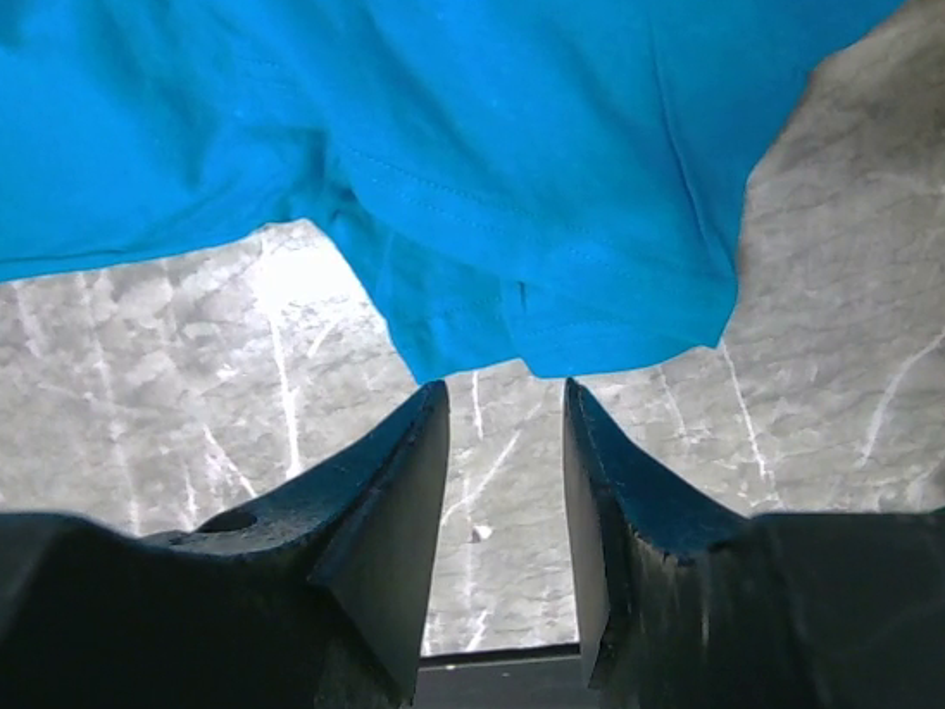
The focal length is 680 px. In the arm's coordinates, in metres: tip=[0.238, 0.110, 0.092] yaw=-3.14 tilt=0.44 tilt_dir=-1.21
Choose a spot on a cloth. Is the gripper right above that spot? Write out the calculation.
Cloth: at (523, 104)
Going straight down, the gripper lands at: (551, 268)
Gap right in the image ≈ -0.010 m
Gap up in the image ≈ 0.049 m
Image right, in the arm's axes = (cos(yaw), sin(yaw)) = (cos(-3.14), sin(-3.14)) = (-1.000, -0.002)
Image up, in the arm's axes = (-sin(yaw), cos(yaw)) = (0.002, -1.000)
Move = gap right · image right + gap up · image up = -0.010 · (-1.000, -0.002) + 0.049 · (0.002, -1.000) = (0.010, -0.049) m
Goal = tip + move = (0.238, 0.110) + (0.010, -0.049) = (0.248, 0.061) m
Length of the move = √(0.010² + (-0.049)²) = 0.050 m
Lined up (within 0.02 m)? 0.050 ≥ 0.02, so no
